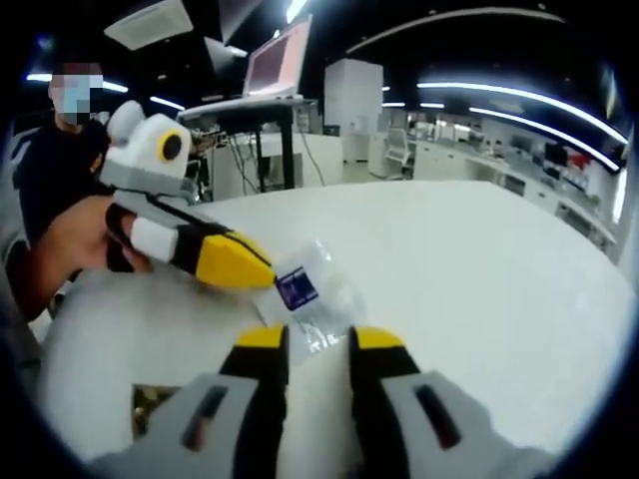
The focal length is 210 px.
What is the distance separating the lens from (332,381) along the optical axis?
102 millimetres

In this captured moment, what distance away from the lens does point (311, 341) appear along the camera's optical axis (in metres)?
0.128

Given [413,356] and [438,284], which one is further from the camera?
[438,284]

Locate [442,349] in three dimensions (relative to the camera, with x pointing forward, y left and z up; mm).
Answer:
(114, -88, -80)

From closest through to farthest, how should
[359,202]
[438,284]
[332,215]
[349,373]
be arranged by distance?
[349,373], [438,284], [332,215], [359,202]

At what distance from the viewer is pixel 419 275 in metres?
0.185

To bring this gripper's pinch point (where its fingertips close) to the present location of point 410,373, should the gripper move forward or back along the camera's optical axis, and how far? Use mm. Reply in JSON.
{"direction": "back", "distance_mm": 63}

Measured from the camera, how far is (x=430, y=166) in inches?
88.62

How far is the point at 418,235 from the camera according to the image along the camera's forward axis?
253 mm

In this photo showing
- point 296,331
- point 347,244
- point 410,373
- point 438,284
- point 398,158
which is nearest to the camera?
point 410,373

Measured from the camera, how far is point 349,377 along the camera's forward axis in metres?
0.103

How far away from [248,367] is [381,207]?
305 mm

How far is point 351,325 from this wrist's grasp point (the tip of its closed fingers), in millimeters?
18

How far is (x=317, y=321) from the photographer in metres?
0.141

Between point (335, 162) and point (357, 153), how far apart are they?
258.5cm

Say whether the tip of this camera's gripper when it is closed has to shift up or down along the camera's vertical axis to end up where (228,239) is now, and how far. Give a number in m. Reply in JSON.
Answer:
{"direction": "up", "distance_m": 0.054}

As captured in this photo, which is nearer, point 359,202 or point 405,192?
point 359,202

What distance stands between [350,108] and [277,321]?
14.605 feet

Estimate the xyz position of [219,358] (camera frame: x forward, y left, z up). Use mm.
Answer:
(109, 65, -79)

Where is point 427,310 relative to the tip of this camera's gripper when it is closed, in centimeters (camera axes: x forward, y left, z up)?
(1.9, -7.7, -0.5)

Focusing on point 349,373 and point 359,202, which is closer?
point 349,373

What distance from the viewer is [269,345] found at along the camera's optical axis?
0.288 feet

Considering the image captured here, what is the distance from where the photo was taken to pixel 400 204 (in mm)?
345

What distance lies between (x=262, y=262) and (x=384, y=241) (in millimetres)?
157

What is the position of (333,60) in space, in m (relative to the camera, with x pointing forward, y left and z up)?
(3.384, -0.332, 3.877)

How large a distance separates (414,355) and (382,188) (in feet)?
1.181

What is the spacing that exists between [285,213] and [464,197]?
16.70 inches
